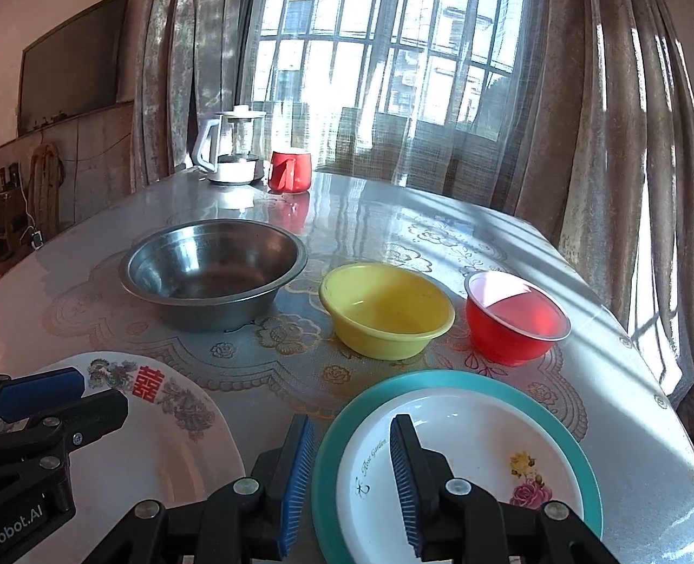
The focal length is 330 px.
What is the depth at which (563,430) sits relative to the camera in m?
0.202

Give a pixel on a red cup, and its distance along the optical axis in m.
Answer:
(291, 171), 0.624 m

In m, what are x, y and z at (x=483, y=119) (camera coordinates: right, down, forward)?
(0.460, -0.579, 0.989)

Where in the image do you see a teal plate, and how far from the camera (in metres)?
(588, 476), 0.164 metres

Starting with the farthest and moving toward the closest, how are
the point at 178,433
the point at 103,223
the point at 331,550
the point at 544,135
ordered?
the point at 544,135 → the point at 103,223 → the point at 178,433 → the point at 331,550

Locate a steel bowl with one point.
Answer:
(215,273)

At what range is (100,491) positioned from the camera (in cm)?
12.2

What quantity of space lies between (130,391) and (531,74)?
4.218 feet

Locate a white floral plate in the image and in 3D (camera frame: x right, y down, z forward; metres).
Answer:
(478, 460), at (0.086, 0.113, 0.182)

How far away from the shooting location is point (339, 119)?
3.604ft

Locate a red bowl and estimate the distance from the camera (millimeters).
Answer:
(518, 316), 331 millimeters

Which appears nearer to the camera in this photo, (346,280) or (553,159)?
(346,280)

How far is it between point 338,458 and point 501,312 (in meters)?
0.256

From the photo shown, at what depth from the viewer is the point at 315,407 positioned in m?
0.217

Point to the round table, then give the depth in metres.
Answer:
[629,400], 0.257 metres

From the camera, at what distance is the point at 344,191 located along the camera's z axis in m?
0.722

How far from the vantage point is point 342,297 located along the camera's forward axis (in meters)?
0.310

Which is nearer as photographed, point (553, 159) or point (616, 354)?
point (616, 354)

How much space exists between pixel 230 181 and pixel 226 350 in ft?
1.738

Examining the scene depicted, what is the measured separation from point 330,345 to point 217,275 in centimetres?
15.4

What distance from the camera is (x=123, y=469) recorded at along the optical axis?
0.139 metres

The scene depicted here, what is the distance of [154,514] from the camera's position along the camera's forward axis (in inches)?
2.15

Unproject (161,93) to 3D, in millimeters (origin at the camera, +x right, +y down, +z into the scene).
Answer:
(-686, -743, 967)
